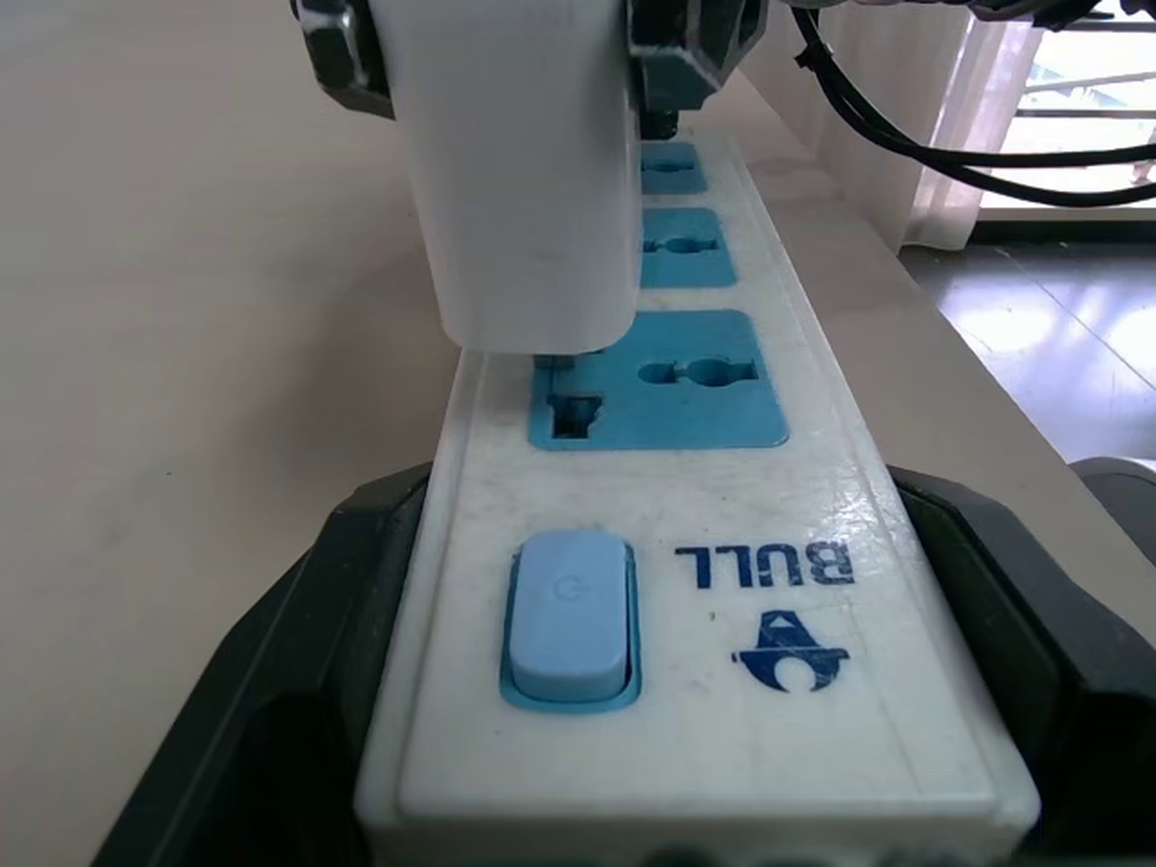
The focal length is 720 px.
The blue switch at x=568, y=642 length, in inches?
0.7 inches

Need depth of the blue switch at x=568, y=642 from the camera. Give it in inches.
2.6 inches

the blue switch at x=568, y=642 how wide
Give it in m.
0.011 metres

